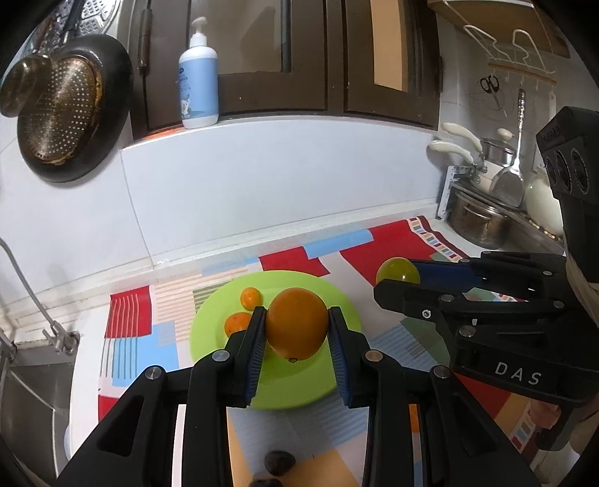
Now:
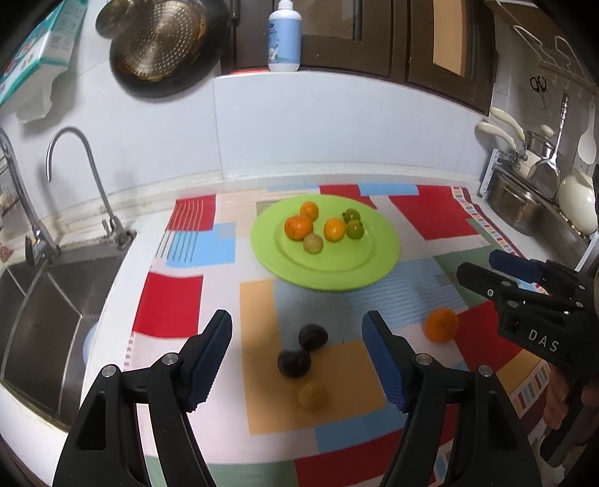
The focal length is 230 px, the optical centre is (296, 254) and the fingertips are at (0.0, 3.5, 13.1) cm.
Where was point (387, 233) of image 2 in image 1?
[343, 302]
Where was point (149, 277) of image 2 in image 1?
[100, 401]
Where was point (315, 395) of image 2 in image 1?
out of view
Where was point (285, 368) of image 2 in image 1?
out of view
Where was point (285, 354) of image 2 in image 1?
[255, 483]
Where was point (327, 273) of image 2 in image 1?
[281, 383]
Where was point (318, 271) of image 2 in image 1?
[271, 381]
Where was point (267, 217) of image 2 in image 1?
[204, 315]
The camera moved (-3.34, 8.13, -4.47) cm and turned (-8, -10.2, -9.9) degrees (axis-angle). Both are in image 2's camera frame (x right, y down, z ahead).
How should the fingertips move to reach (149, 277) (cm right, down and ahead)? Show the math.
Match in image 1: (100, 401)
Lens distortion: too large to triangulate
Depth by eye: about 26.5 cm
Right of the camera: about -19.9 cm
Down from the camera: about 3.1 cm
From the fingertips = (right, down, depth) - fingertips = (-19.9, 3.1, 26.5) - (0.0, 3.5, 13.1) = (-19.9, -0.4, 13.4) cm
Between the fingers? no
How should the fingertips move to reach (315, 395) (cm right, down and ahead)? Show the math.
Match in image 1: out of view, so can't triangulate
Depth by eye: about 16.5 cm
Right of the camera: about 1.6 cm
Down from the camera: about 11.8 cm
From the fingertips = (right, down, depth) - fingertips = (1.6, 11.8, 16.5) - (0.0, 3.5, 13.1) = (1.6, 8.3, 3.4) cm
Between the fingers? no
